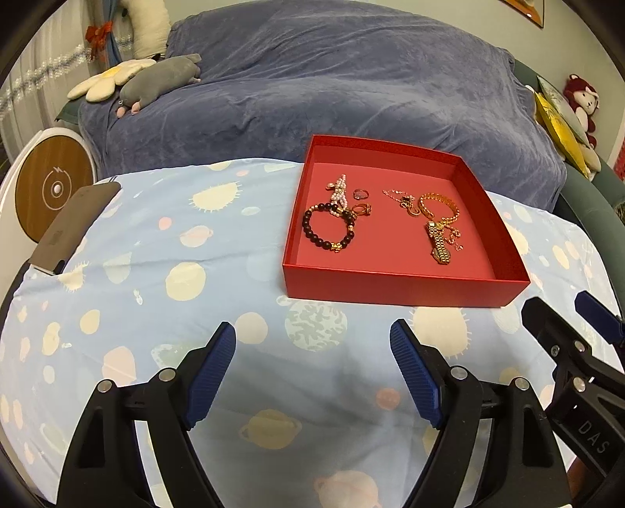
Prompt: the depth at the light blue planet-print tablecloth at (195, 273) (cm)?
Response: 22.3 centimetres

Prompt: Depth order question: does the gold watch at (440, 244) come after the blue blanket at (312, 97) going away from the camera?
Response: no

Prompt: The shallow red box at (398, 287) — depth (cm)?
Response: 18.5 centimetres

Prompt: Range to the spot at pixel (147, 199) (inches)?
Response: 11.6 inches

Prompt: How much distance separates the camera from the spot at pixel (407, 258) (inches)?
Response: 9.6 inches

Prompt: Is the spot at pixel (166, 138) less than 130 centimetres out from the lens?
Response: yes

